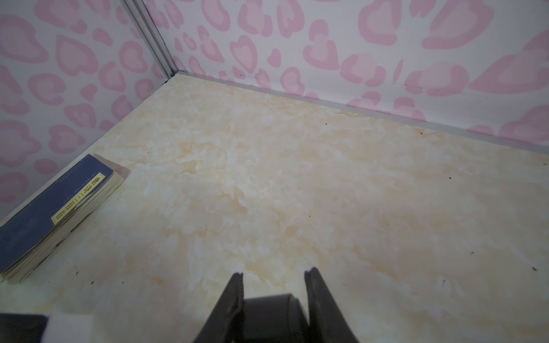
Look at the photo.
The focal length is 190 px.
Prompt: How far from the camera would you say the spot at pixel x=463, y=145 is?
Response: The depth is 11.1 inches.

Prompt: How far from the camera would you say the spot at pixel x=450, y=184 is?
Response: The depth is 10.0 inches.

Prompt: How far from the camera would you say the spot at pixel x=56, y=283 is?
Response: The depth is 10.4 inches.

